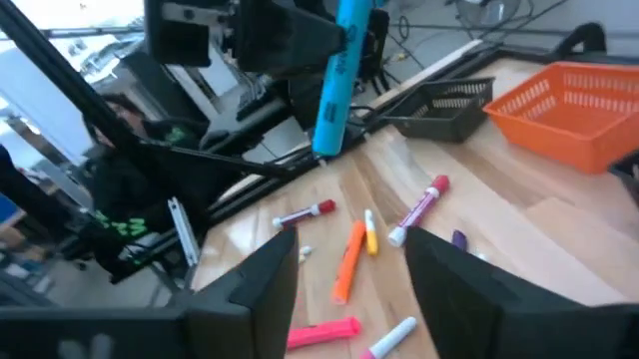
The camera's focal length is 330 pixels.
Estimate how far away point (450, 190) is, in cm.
42.2
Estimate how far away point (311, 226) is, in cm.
53.1
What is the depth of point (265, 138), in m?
1.110
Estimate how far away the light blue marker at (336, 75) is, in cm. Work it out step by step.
Physical size ≈ 1.7 cm
Endpoints: (326, 73), (354, 79)
Size in pixels = √((354 − 326)² + (79 − 73)²) = 29 px
Depth = focal length × physical size / size in pixels = 330 × 1.7 / 29 = 19.3 cm
